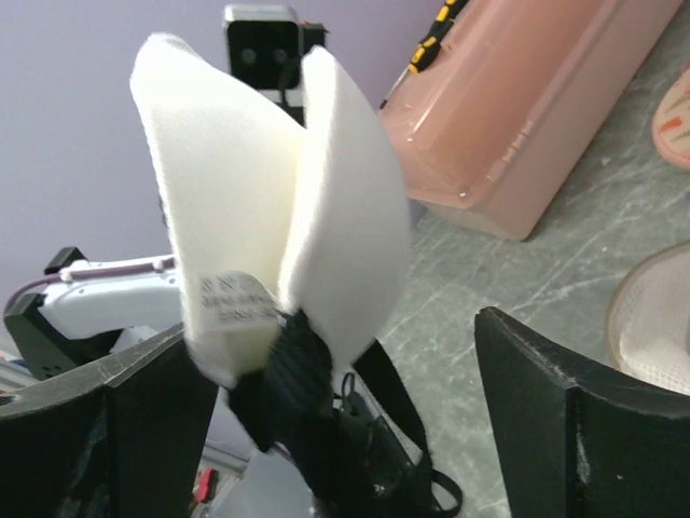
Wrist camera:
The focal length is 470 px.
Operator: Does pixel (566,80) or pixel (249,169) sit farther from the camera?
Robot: Pixel (566,80)
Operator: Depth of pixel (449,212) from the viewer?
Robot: 66.6 cm
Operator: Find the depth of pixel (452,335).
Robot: 61.4 cm
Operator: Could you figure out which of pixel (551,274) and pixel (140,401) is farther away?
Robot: Pixel (551,274)
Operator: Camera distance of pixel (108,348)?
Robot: 49.2 cm
